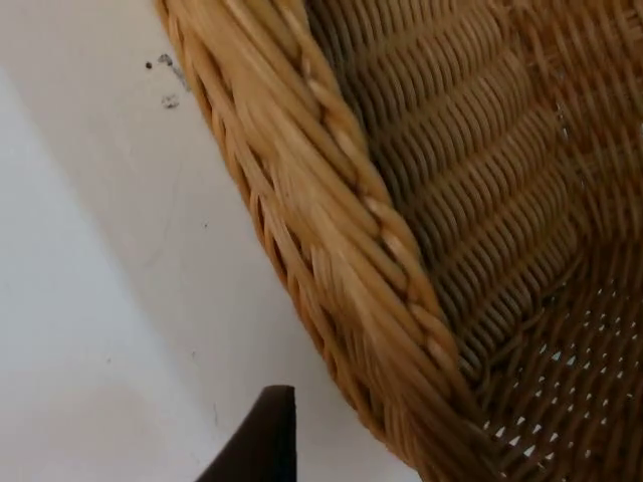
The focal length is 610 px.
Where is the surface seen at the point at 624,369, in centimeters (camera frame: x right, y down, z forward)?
(10.2, 4.0, 21.3)

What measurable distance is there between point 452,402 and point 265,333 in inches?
2.50

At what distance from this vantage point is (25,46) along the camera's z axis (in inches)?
5.67

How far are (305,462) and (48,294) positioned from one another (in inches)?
3.40

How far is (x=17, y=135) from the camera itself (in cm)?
14.1

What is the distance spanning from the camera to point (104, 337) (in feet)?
0.485

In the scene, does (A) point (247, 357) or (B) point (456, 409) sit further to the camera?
(A) point (247, 357)

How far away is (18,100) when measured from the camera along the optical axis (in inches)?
5.57

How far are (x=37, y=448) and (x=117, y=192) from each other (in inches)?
2.42

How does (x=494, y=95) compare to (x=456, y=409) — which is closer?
(x=456, y=409)

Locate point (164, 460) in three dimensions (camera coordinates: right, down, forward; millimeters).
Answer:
(-40, 52, 154)

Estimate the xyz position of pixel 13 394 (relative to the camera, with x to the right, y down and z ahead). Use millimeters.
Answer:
(-67, 31, 134)

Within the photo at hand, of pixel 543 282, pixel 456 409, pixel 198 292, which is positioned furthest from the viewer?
pixel 543 282

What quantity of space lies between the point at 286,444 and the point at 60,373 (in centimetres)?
7.2

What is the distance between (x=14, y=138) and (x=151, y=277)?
44 mm

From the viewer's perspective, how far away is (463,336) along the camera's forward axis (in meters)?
0.224

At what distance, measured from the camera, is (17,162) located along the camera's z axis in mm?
140

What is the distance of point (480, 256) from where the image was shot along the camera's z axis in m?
0.232

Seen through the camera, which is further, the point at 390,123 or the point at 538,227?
the point at 538,227

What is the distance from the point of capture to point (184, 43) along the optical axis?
15.9 centimetres

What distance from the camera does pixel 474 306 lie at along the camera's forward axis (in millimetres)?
227

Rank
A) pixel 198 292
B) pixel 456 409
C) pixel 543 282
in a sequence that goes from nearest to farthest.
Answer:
pixel 456 409 < pixel 198 292 < pixel 543 282

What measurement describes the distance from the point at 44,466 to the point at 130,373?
0.027 meters
